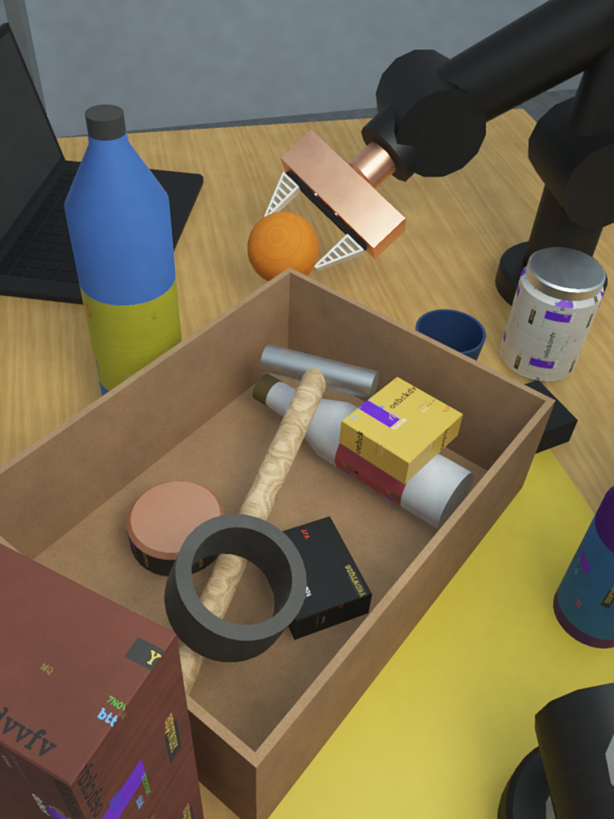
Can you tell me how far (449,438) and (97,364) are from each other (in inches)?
13.68

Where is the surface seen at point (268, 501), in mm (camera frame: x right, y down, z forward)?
(-33, 78, 659)

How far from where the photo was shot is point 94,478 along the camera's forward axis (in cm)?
69.5

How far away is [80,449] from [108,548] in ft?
0.313

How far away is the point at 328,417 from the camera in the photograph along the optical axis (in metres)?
0.737

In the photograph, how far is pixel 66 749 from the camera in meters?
0.282

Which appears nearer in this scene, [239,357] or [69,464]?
[69,464]

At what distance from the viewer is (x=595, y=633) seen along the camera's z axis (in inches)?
24.90

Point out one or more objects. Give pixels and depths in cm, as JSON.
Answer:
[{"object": "box", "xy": [327, 579], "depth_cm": 64.2}, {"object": "hammer", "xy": [277, 465], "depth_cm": 67.3}]

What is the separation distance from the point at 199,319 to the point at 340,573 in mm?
402

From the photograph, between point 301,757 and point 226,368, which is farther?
point 226,368

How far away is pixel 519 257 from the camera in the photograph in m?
0.987

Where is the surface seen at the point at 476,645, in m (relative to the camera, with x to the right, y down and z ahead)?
(0.140, 0.195, 0.643)

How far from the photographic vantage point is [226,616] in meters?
0.648

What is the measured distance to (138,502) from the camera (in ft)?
2.243

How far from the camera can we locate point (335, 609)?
2.058 feet

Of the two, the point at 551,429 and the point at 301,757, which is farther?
the point at 551,429

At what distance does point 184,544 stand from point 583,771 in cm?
29.8
